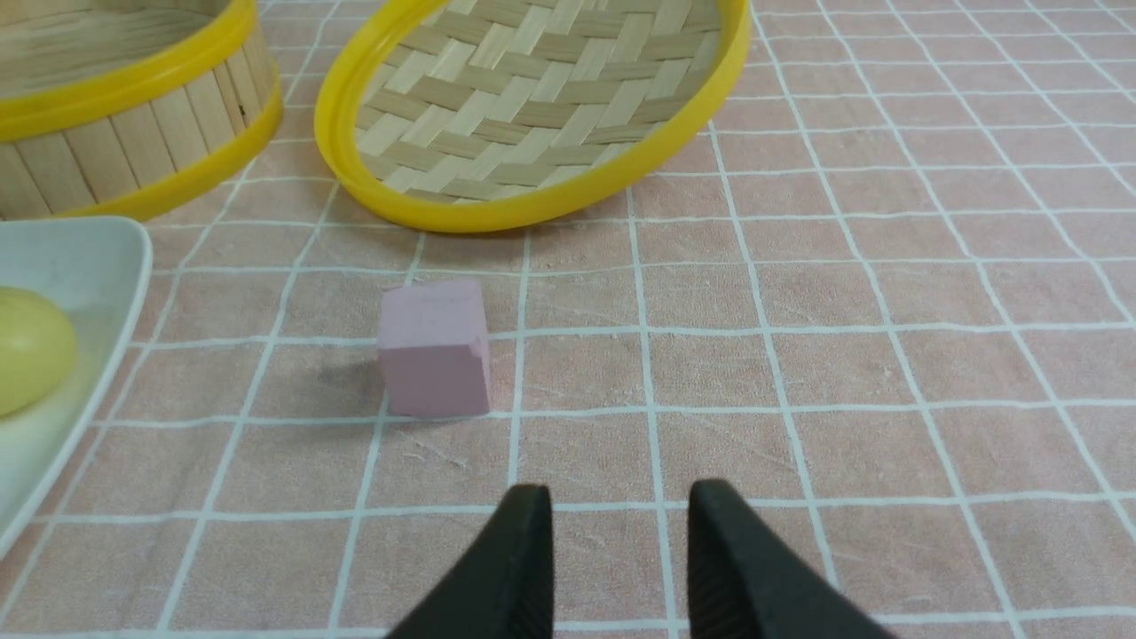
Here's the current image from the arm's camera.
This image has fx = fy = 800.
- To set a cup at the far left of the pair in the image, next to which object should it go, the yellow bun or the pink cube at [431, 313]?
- the yellow bun
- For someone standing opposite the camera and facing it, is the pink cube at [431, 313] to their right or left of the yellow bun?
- left
